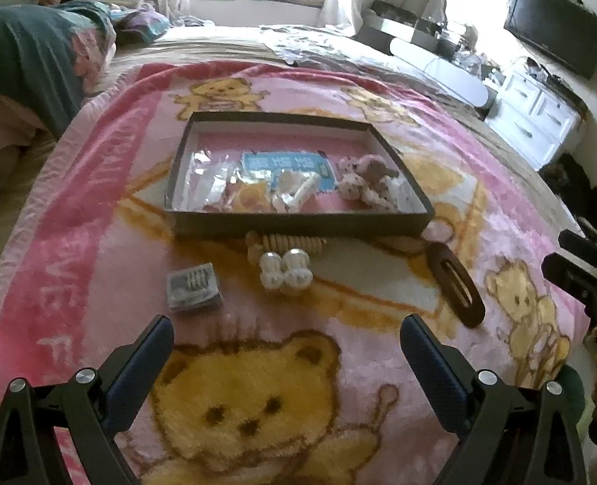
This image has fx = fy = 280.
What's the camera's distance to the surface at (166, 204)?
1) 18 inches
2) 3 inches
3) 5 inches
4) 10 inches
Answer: 4)
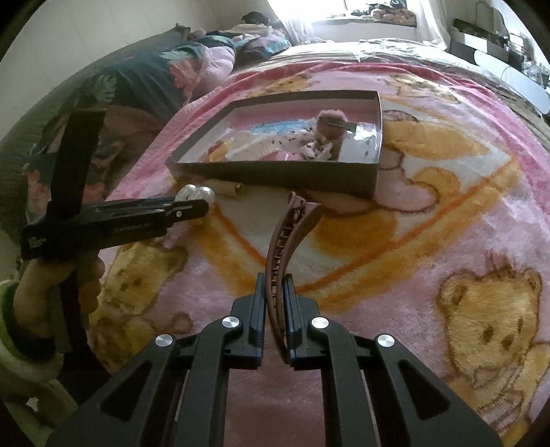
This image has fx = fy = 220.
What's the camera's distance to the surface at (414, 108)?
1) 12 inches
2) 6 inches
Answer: 1)
